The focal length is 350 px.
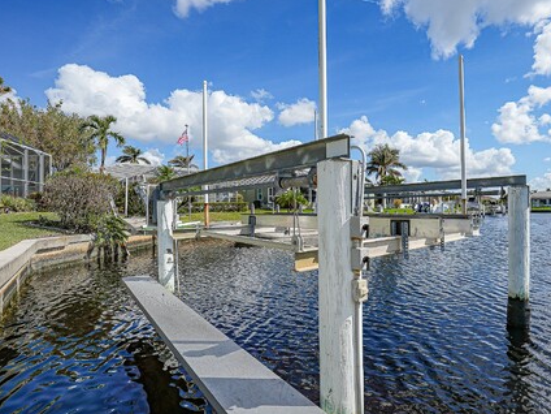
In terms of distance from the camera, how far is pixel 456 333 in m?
7.29

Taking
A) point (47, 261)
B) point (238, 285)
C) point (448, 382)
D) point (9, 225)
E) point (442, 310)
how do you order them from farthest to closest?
point (9, 225), point (47, 261), point (238, 285), point (442, 310), point (448, 382)

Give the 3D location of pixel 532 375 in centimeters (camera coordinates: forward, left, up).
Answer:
(542, -449, -295)

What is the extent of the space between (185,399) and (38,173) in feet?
122

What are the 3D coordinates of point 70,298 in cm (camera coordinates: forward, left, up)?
(1182, 608, -282)

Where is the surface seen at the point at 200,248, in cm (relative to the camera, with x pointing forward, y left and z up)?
(2319, 447, -262)

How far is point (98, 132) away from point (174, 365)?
48368 millimetres

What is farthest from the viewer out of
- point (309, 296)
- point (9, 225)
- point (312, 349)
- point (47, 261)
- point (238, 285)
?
point (9, 225)

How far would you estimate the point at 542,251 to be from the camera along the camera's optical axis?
17556 mm

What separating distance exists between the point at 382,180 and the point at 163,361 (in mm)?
49474

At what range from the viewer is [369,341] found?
7.26 m

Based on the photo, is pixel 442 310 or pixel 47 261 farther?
pixel 47 261

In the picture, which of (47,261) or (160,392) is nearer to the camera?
(160,392)

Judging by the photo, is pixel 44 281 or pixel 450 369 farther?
pixel 44 281

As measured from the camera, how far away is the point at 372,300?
10.3 metres

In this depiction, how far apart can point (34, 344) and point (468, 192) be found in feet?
37.7

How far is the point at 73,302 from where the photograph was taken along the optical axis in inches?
447

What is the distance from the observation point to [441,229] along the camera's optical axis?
22.2 ft

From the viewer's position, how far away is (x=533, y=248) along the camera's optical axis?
19089 millimetres

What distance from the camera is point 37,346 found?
26.6ft

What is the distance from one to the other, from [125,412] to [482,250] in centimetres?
1920

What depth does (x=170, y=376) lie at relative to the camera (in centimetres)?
638

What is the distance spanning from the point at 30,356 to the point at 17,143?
28.3 metres
